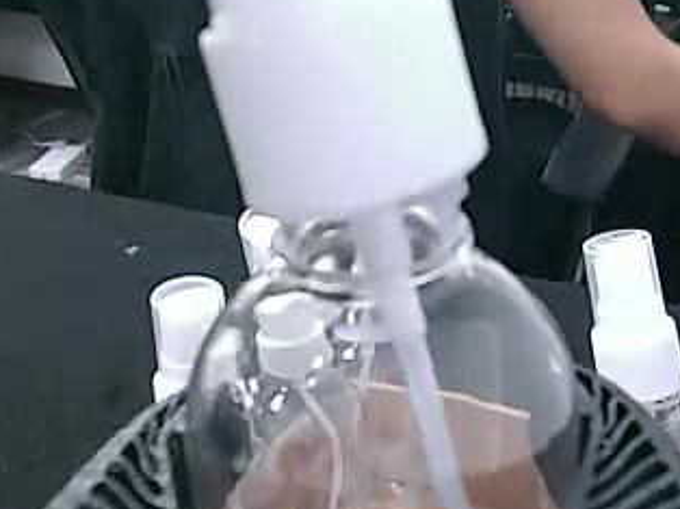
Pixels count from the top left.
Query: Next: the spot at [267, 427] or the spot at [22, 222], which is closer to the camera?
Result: The spot at [267, 427]
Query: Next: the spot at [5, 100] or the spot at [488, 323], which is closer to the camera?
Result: The spot at [488, 323]
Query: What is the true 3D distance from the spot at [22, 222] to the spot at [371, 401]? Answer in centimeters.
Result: ~48.7 cm
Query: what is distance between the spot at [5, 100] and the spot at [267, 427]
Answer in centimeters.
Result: ~245.7 cm
